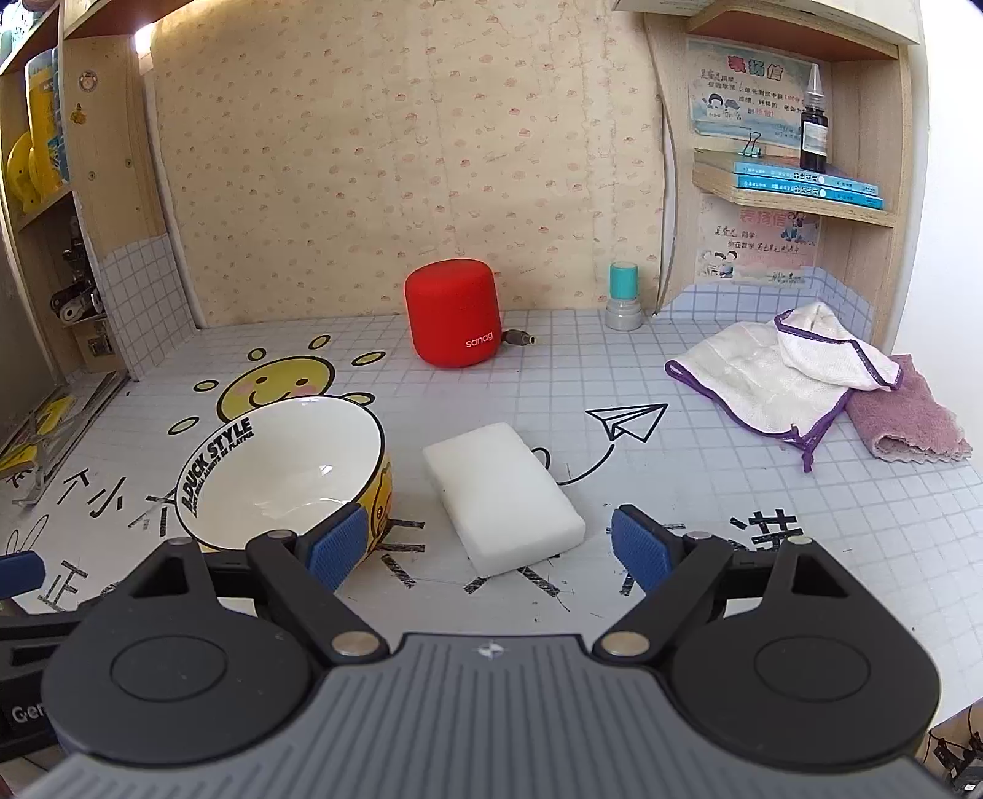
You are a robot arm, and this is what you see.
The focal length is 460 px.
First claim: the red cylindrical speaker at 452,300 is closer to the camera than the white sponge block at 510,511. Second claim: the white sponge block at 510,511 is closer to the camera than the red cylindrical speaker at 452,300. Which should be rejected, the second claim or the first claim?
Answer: the first claim
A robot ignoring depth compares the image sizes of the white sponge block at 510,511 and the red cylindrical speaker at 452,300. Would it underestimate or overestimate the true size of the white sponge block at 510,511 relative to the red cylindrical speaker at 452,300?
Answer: overestimate
